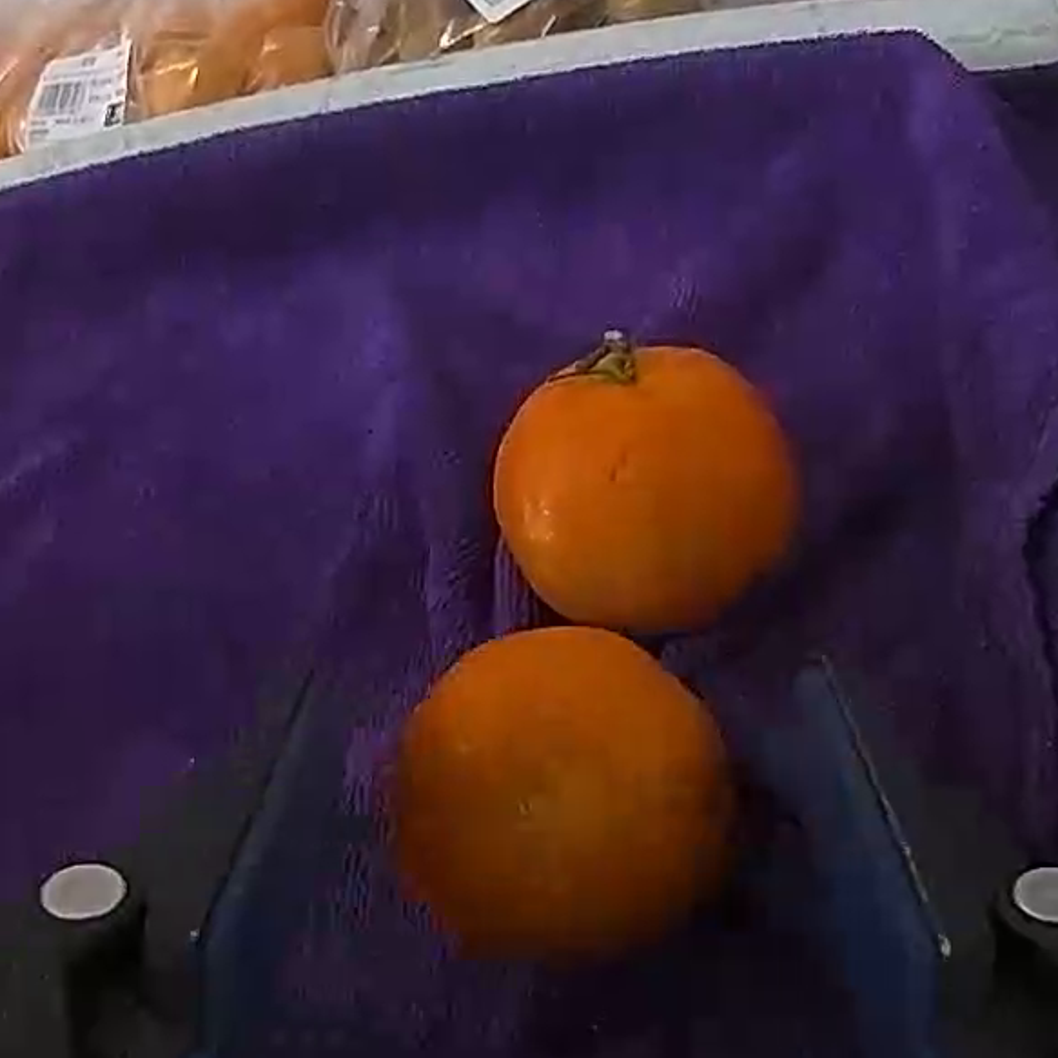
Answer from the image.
To pick up the orange at pixel x=561, y=793, how wide is it across? (in cm)
Answer: 3.8 cm
The towel at pixel x=138, y=441 or the orange at pixel x=561, y=793, which one's closer?
Answer: The orange
Now find how far the towel at pixel x=138, y=441 is from the orange at pixel x=561, y=793. (in cm)
Answer: 14.8 cm
